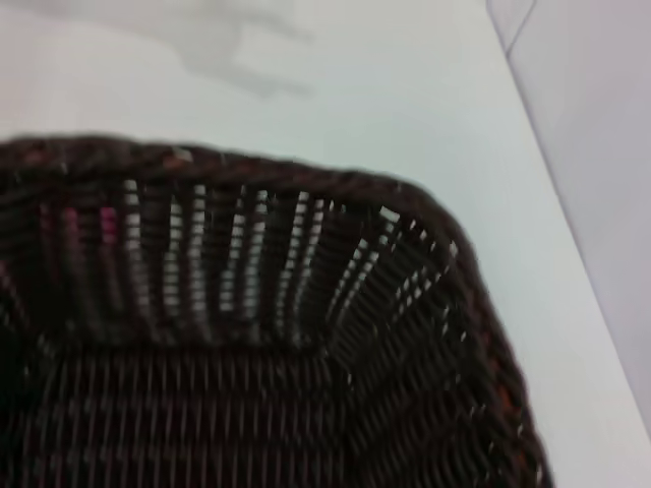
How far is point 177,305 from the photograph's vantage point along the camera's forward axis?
1.063ft

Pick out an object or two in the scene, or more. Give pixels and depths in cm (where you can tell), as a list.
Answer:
- weave (107, 221)
- basket (253, 366): 34.0 cm

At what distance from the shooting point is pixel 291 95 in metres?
0.487

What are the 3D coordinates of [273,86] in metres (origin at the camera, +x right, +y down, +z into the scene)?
(-0.047, -0.125, 0.488)

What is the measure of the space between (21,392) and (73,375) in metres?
0.024

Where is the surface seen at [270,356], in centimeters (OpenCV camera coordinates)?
(-3.5, 6.2, 34.6)

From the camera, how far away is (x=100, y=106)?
1.425 feet

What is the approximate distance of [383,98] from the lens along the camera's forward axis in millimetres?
511

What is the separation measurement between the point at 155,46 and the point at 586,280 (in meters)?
0.369

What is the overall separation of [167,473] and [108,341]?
7.8cm

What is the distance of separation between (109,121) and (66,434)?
0.221 meters

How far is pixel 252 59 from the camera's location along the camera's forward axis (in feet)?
1.656

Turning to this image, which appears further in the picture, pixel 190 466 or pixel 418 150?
pixel 418 150

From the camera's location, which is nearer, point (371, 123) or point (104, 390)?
point (104, 390)

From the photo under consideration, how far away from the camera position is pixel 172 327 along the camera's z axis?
0.334m

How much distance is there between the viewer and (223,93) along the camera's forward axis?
1.548 feet

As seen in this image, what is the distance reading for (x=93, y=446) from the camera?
29.4 cm
